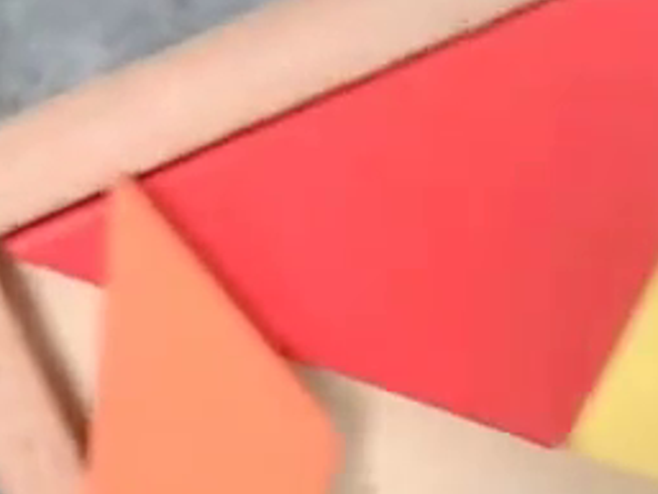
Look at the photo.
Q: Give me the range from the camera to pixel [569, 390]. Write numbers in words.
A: Fourteen centimetres
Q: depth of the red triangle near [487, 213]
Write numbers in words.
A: Fourteen centimetres
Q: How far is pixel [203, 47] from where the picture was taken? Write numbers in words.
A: Thirteen centimetres
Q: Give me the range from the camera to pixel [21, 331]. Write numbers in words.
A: Thirteen centimetres
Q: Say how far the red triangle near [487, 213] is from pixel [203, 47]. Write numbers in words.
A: Four centimetres
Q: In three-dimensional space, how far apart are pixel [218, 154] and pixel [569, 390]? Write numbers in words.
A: Five centimetres
